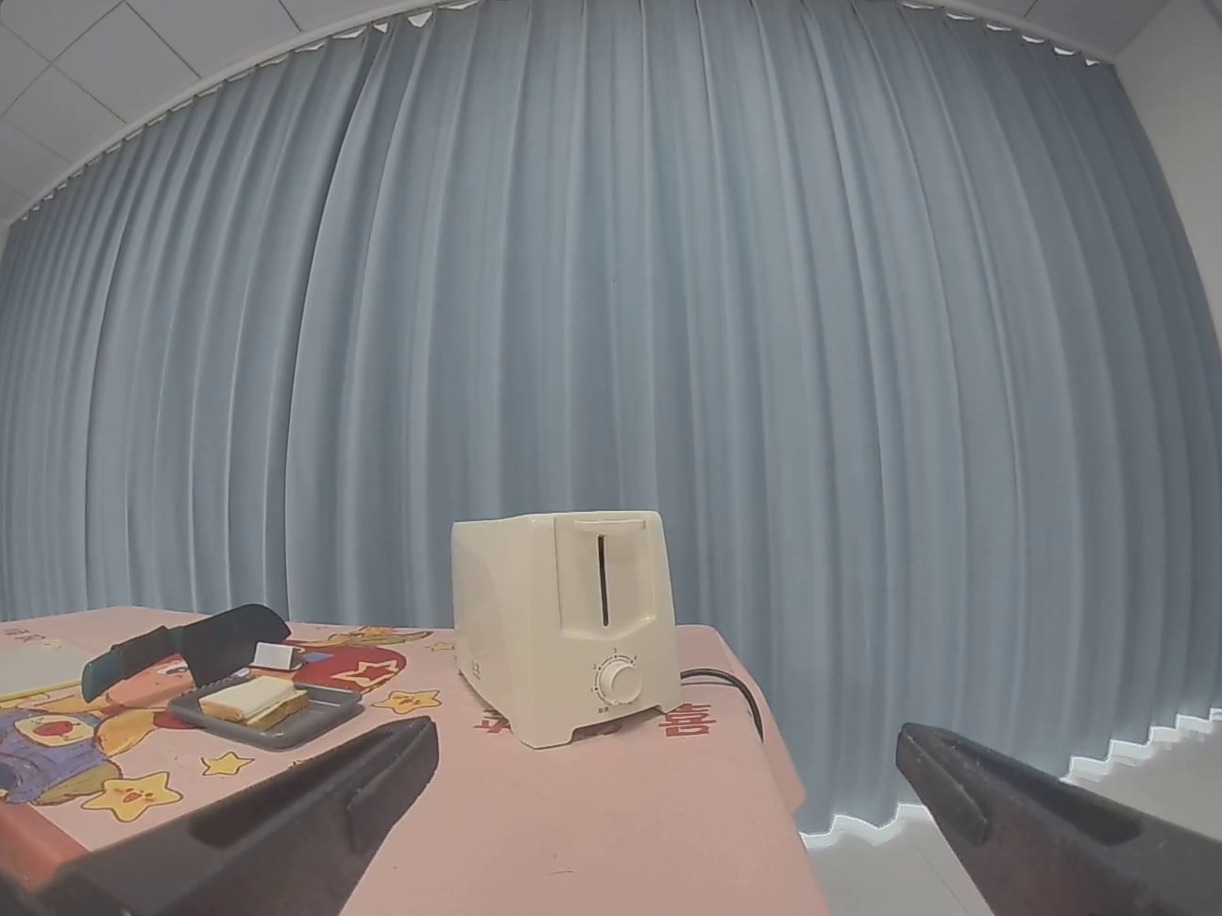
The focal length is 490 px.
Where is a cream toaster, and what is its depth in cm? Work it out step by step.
Position in the image: (561, 602)
Edge pixels: (556, 513), (572, 732)
Span in the image = sqrt((572 - 556)^2 + (732 - 513)^2) = 220 px
Physical span: about 15.1 cm
Distance = focal length * physical span / span in the image = 490 * 15.1 / 220 = 33.6 cm
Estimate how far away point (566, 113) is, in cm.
127.3
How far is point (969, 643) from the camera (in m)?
1.167
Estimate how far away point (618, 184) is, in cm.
125.1
